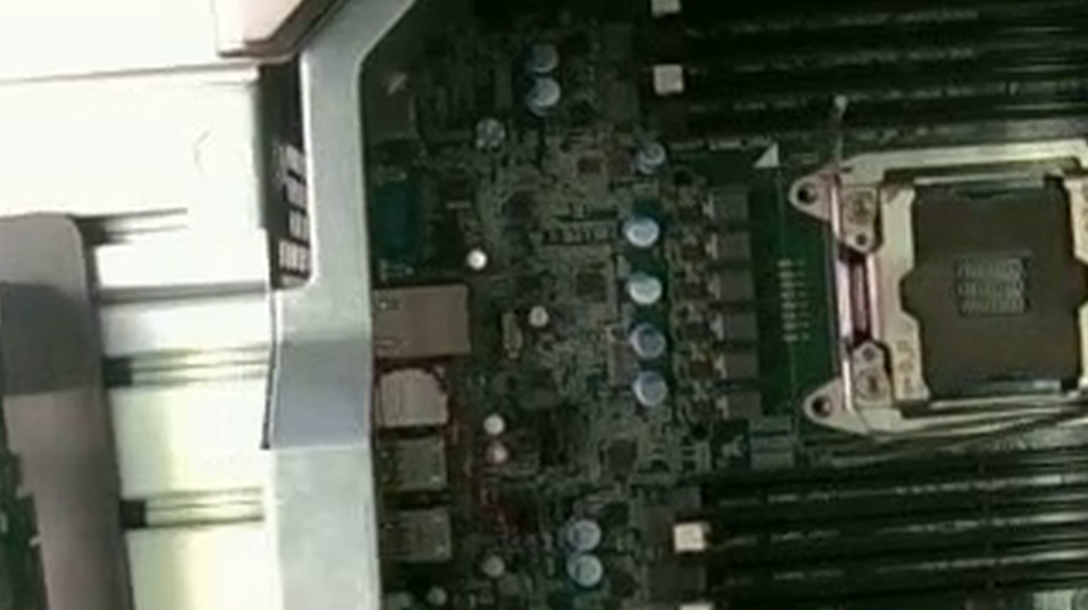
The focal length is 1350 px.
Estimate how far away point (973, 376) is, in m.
0.353
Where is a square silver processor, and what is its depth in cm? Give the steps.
Pixel: (987, 260)
Opposite edges: (977, 149), (998, 424)
Size in the image = √((998 − 977)² + (424 − 149)²) = 276 px
Physical size ≈ 7.3 cm
Distance = focal length × physical size / size in the image = 1350 × 7.3 / 276 = 35.7 cm
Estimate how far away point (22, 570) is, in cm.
33.7
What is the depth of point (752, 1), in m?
0.354
